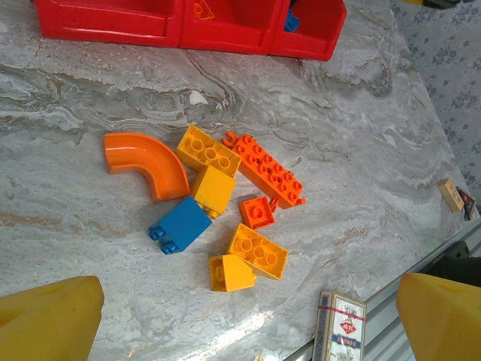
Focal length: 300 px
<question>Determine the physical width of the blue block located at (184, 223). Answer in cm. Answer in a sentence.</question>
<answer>The blue block located at (184, 223) is roughly 3.0 centimetres across.</answer>
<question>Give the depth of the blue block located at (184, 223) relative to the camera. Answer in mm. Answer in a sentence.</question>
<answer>The z-distance from the camera to the blue block located at (184, 223) is 250 millimetres.</answer>
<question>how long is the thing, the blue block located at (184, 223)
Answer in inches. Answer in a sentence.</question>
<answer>Lengthwise, the blue block located at (184, 223) comes in at around 1.8 inches.</answer>
